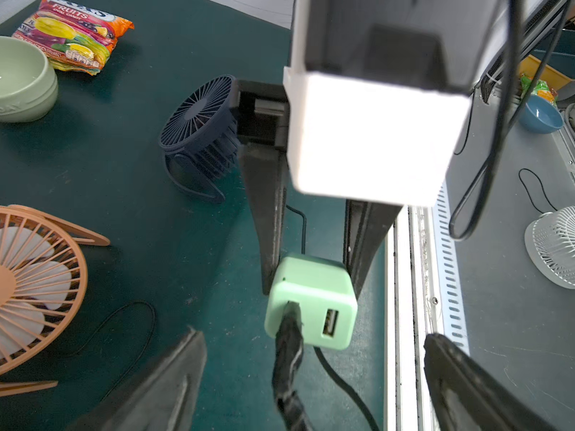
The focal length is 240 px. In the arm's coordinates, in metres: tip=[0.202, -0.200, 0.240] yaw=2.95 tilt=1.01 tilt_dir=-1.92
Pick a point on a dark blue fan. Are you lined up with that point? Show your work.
Dark blue fan: pixel (201, 130)
Where the gripper would land if lowered vertically: (304, 347)
Gap right in the picture ≈ -0.103 m
Gap up in the picture ≈ 0.205 m
Picture right, in the arm's axes = (cos(yaw), sin(yaw)) = (cos(2.95), sin(2.95)) = (-0.982, 0.190)
Picture up, in the arm's axes = (-sin(yaw), cos(yaw)) = (-0.190, -0.982)
Move = gap right × picture right + gap up × picture up = -0.103 × (-0.982, 0.190) + 0.205 × (-0.190, -0.982) = (0.062, -0.221) m
Target = tip + move = (0.202, -0.200) + (0.062, -0.221) = (0.264, -0.421) m
Distance to move = √(0.062² + (-0.221)²) = 0.230 m
Lined up (within 0.02 m)? 0.230 ≥ 0.02, so no
